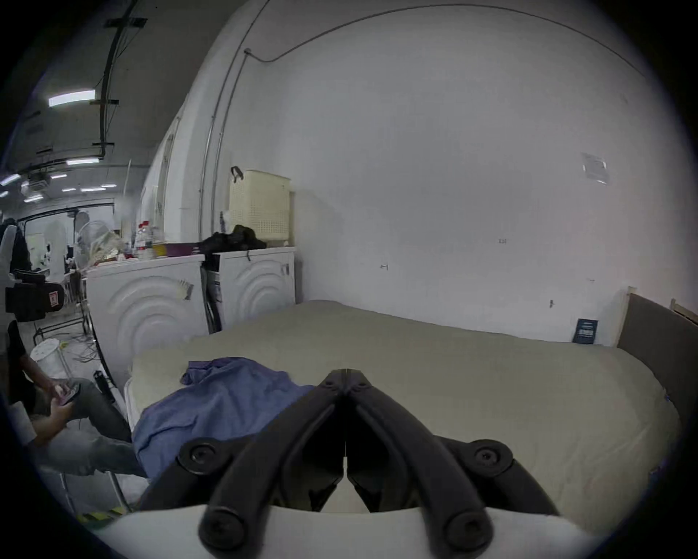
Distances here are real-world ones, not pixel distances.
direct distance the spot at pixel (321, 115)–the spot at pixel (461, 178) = 44.1 inches
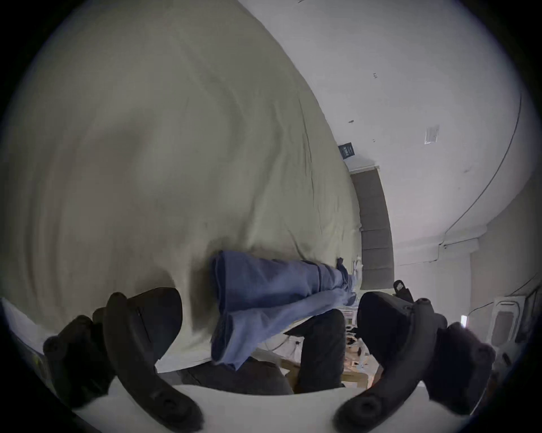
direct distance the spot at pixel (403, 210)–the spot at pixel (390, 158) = 56.8 inches
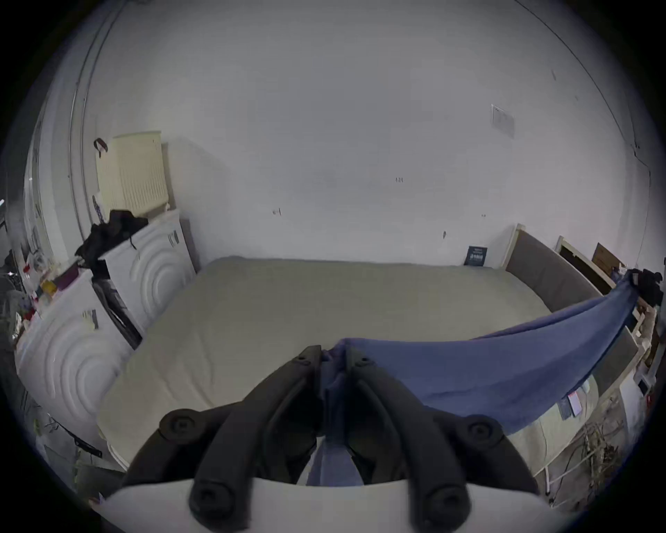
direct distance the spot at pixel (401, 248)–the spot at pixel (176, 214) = 53.2 inches
